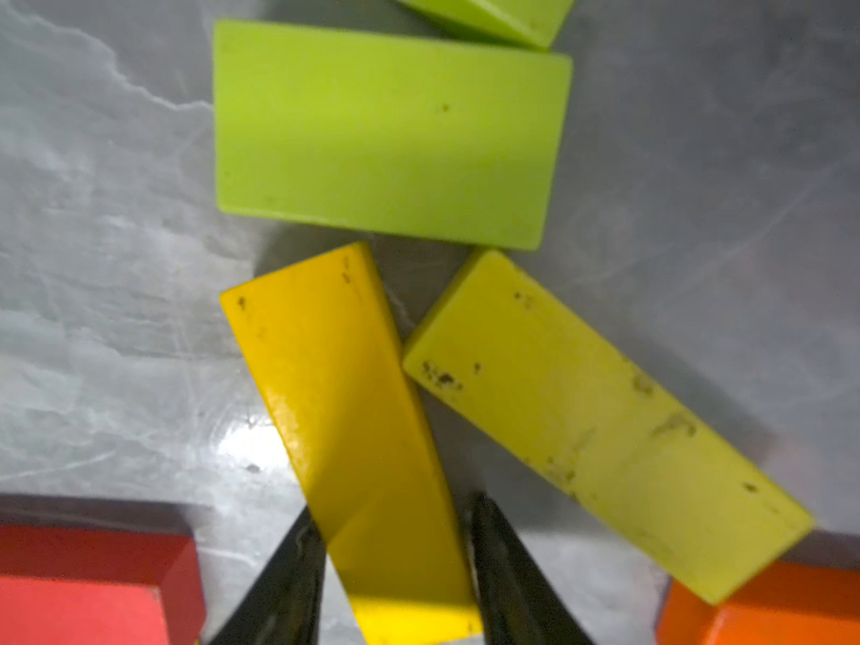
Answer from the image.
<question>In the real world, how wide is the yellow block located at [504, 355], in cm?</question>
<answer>approximately 2.8 cm</answer>
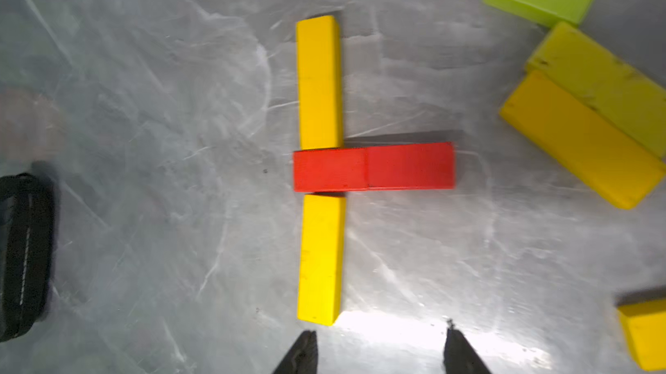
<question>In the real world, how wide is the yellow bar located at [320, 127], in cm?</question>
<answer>approximately 3.2 cm</answer>
